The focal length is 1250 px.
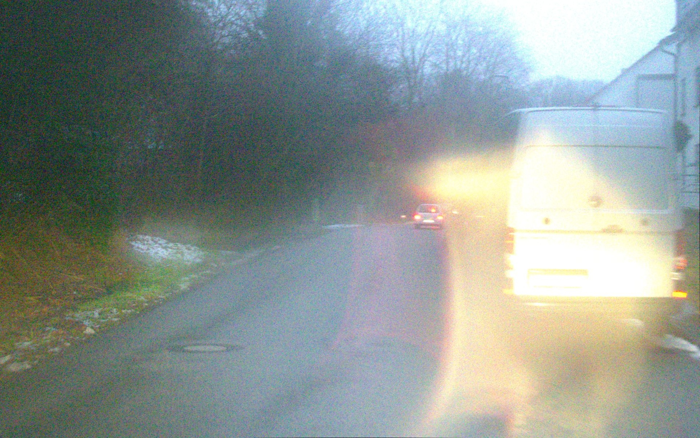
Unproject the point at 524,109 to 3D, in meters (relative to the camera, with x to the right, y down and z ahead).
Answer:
(1.85, -1.09, 13.03)

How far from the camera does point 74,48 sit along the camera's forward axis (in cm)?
1605

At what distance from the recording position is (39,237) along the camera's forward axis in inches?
851

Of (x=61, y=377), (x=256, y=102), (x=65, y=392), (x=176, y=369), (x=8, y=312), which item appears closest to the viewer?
(x=65, y=392)

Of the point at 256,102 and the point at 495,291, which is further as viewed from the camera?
the point at 256,102

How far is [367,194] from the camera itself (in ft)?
255

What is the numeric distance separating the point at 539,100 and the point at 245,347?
3981 mm

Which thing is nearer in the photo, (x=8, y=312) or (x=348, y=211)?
(x=8, y=312)

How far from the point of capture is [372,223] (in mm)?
73890

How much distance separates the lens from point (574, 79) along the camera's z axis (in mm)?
12813

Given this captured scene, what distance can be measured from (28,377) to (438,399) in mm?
3713

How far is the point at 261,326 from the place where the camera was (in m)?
14.9

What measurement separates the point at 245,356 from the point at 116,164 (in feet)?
32.3

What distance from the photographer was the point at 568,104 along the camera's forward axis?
1296 cm

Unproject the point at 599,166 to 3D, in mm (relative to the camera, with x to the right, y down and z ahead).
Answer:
(2605, -490, 12900)

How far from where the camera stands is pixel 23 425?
8.44m

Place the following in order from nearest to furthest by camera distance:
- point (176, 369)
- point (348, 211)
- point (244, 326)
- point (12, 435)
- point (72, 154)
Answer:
point (12, 435) < point (176, 369) < point (244, 326) < point (72, 154) < point (348, 211)

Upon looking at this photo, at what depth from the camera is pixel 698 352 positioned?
1287 cm

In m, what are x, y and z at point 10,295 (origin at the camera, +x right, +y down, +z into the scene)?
(-4.81, 1.14, 17.81)

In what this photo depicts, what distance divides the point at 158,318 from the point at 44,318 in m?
1.57

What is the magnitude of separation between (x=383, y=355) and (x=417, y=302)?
657cm

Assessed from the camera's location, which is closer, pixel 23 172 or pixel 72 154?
pixel 23 172

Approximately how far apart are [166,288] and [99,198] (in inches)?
187
